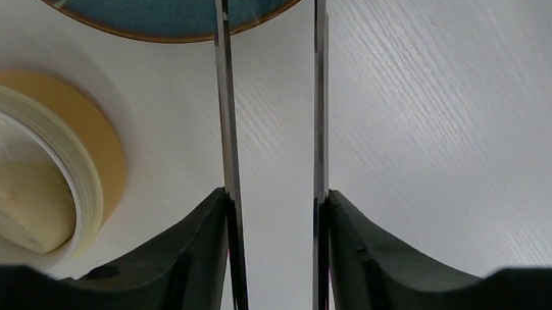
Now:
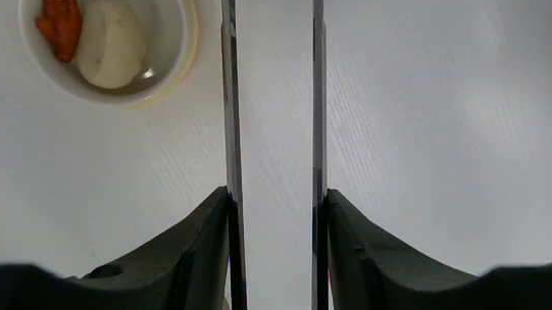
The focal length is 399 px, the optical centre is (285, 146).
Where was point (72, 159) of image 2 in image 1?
hidden
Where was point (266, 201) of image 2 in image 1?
[259, 305]
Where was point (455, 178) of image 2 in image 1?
[500, 250]
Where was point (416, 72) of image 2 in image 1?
[418, 133]
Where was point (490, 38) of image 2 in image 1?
[525, 64]
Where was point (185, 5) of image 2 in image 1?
[63, 153]
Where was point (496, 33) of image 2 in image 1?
[534, 54]
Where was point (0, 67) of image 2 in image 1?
out of view
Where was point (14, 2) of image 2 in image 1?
out of view
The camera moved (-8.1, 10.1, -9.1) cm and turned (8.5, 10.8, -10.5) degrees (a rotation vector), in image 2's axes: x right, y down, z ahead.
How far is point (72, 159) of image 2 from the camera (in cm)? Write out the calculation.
Same point in image 1: hidden, so can't triangulate
Depth ≈ 33.6 cm
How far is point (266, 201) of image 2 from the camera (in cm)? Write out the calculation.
Same point in image 1: (259, 305)
Lens distortion: small
Corrected for the turn = (259, 305) rotated by (-8.5, -10.8, 10.5) degrees = (139, 371)
Shift in y = 371 - 201 = 170 px
Pixels from centre = 371 - 146 = 225 px
Depth = (focal length · move down - pixels from centre · move ahead) / shift = (399 · 10.1 - 225 · (-9.1)) / 170 = (4029.9 - (-2047.5)) / 170 = 6077.4 / 170 = 35.7 cm
